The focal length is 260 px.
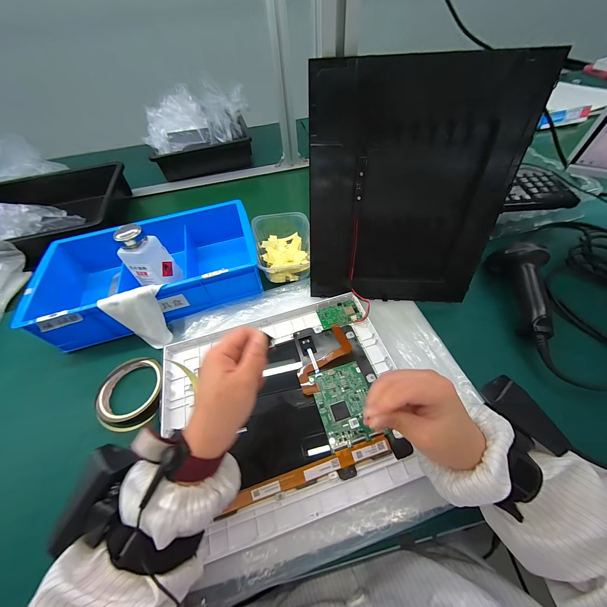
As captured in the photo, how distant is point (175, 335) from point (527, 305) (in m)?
0.537

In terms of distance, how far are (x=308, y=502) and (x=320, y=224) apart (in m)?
0.331

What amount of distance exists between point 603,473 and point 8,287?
0.937 metres

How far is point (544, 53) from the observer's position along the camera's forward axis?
0.237 meters

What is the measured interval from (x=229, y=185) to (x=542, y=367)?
36.34 inches

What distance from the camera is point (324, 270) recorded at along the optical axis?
0.394m

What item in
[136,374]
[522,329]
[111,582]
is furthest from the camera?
[136,374]

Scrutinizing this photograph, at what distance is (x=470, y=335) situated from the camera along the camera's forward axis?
0.389 m

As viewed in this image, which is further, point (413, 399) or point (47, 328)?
point (47, 328)

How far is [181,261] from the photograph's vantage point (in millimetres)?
476

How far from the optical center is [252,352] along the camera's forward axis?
233mm

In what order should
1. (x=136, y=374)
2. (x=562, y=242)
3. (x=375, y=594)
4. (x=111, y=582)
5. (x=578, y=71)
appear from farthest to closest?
(x=578, y=71) → (x=562, y=242) → (x=136, y=374) → (x=375, y=594) → (x=111, y=582)

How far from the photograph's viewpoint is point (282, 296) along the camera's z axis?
1.449ft

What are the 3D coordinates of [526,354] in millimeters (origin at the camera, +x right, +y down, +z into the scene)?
(310, 71, 356)

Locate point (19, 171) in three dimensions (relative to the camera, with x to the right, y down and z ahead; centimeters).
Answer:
(-86.7, -40.3, 78.1)

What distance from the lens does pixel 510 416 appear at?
0.230 m

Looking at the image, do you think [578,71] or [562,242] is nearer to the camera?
[562,242]

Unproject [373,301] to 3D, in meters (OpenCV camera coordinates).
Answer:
(0.116, -0.004, 0.425)

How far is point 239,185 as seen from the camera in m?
0.882

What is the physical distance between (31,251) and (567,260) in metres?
1.058

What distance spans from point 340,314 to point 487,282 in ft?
0.862

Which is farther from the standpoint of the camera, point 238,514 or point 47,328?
point 47,328

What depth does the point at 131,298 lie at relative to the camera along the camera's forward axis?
0.366m
